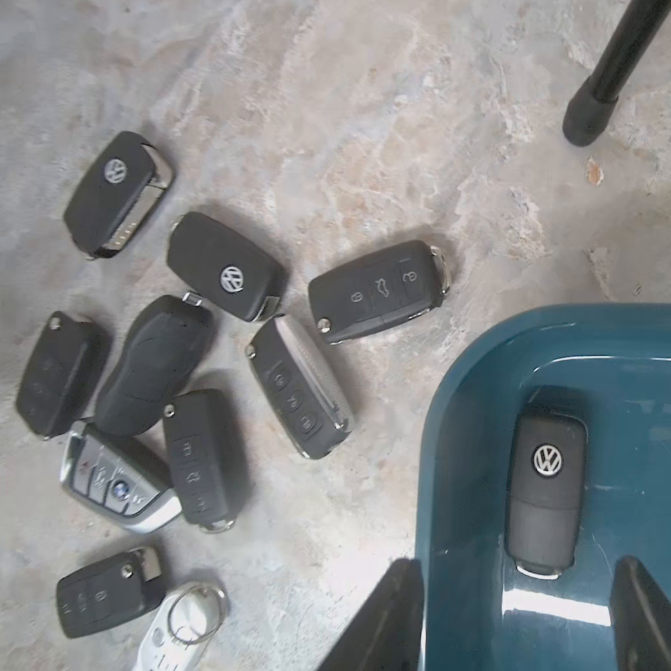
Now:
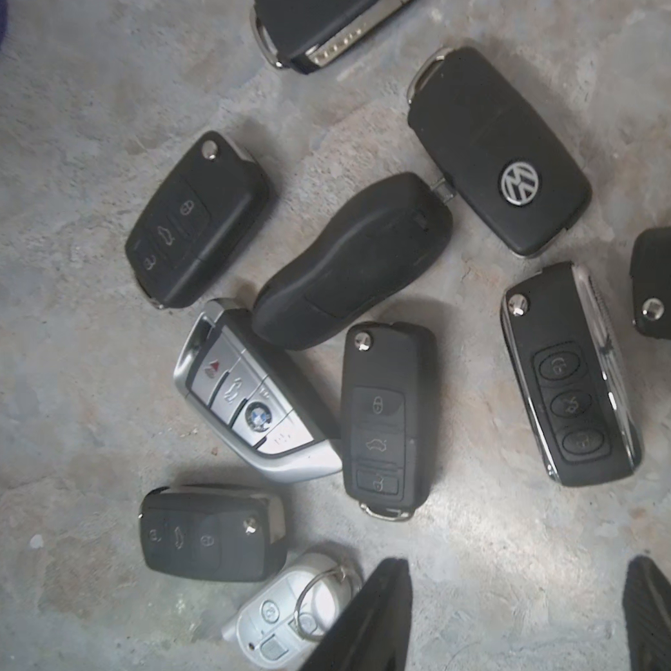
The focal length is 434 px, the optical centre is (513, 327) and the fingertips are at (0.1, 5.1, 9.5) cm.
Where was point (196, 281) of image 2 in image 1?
[64, 411]
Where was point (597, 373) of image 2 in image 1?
[300, 376]
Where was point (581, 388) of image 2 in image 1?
[295, 389]
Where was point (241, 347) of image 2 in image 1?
[100, 445]
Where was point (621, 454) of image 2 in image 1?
[329, 423]
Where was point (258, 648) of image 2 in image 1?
out of view
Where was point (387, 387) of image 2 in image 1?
[190, 434]
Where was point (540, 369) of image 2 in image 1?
[271, 386]
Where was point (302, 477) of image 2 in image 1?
[160, 523]
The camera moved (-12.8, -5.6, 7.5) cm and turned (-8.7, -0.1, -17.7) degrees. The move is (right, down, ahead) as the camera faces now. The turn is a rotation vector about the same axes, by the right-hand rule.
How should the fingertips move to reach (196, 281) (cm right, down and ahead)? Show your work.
In image 1: (64, 411)
Lens distortion: small
With the camera's turn undone = (64, 411) rotated by (8.7, 0.1, 17.7) degrees = (68, 205)
Disparity in x = 68 - 196 = -128 px
Pixels from centre = 68 - 513 = -445 px
Depth = (focal length * move right - pixels from centre * move ahead) / disparity = (434 * (-12.8) - (-445) * 7.5) / (-128) = (-5555.2 - (-3337.5)) / (-128) = -2217.7 / (-128) = 17.3 cm
Right of the camera = (x - centre x) * depth / focal length = (196 - 513) * 17.3 / 434 = -12.6 cm
Down from the camera = (y - centre y) * depth / focal length = (281 - 327) * 17.3 / 434 = -1.8 cm
Offset = (right, down, depth) - fingertips = (-12.6, -1.8, 17.3) - (0.1, 5.1, 9.5) = (-12.7, -6.9, 7.8) cm
Between the fingers? no
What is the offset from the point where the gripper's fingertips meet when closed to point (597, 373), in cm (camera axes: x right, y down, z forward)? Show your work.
In image 1: (300, 376)
Lens distortion: small
With the camera's turn undone = (300, 376) rotated by (8.7, 0.1, 17.7) degrees = (305, 244)
Disparity in x = 305 - 597 = -292 px
Pixels from centre = 305 - 513 = -208 px
Depth = (focal length * move right - pixels from centre * move ahead) / disparity = (434 * (-12.8) - (-208) * 7.5) / (-292) = (-5555.2 - (-1560)) / (-292) = -3995.2 / (-292) = 13.7 cm
Right of the camera = (x - centre x) * depth / focal length = (597 - 513) * 13.7 / 434 = 2.7 cm
Down from the camera = (y - centre y) * depth / focal length = (373 - 327) * 13.7 / 434 = 1.5 cm
Offset = (right, down, depth) - fingertips = (2.7, 1.5, 13.7) - (0.1, 5.1, 9.5) = (2.6, -3.6, 4.2) cm
Between the fingers? no
